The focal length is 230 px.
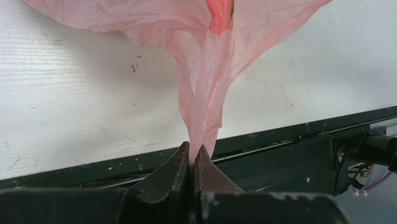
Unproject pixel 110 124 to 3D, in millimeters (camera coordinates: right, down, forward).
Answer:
(-107, 15, 281)

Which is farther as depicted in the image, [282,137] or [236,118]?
[282,137]

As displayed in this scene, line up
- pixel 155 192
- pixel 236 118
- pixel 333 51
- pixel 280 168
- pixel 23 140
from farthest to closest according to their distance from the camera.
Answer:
1. pixel 333 51
2. pixel 280 168
3. pixel 236 118
4. pixel 23 140
5. pixel 155 192

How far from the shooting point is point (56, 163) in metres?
0.257

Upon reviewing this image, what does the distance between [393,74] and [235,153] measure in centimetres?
50.7

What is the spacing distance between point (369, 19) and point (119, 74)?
21.61 inches

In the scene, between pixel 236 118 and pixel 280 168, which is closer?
pixel 236 118

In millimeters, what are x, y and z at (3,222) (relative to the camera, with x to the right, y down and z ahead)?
(-26, 15, 30)

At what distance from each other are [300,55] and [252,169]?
0.223 m

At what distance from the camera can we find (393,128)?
58.2 centimetres

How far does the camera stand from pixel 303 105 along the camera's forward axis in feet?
1.408

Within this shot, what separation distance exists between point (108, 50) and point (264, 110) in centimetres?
25.2

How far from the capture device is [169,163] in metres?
0.106

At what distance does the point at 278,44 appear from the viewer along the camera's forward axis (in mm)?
393

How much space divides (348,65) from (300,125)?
0.617 ft

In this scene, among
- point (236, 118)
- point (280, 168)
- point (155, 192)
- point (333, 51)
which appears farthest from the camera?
point (333, 51)

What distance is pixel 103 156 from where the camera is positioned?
27.9 cm

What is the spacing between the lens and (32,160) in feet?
0.810

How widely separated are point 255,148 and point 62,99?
0.941 ft

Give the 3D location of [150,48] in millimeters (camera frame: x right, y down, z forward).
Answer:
(-61, -80, 298)

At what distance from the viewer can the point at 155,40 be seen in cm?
27.6

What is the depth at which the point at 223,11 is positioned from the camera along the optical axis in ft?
0.353

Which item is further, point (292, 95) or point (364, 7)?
point (364, 7)
